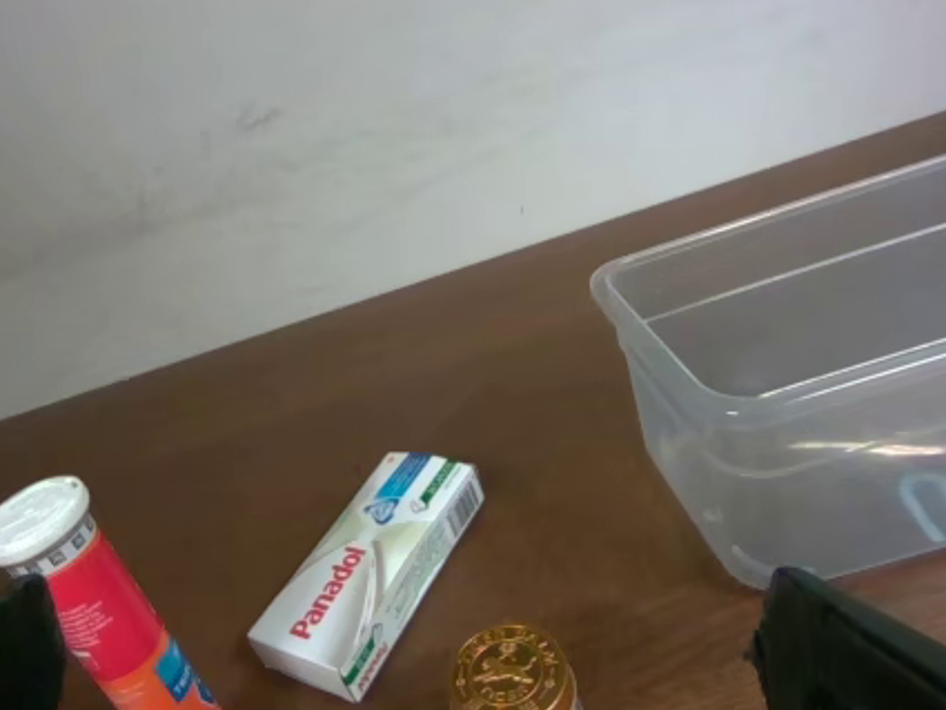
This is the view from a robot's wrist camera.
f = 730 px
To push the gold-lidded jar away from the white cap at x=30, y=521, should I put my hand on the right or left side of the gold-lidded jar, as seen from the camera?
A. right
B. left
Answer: B
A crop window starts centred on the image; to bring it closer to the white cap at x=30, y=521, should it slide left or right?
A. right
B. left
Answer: B
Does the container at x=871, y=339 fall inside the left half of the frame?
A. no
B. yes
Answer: A
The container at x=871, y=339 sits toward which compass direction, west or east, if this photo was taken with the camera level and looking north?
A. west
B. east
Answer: B
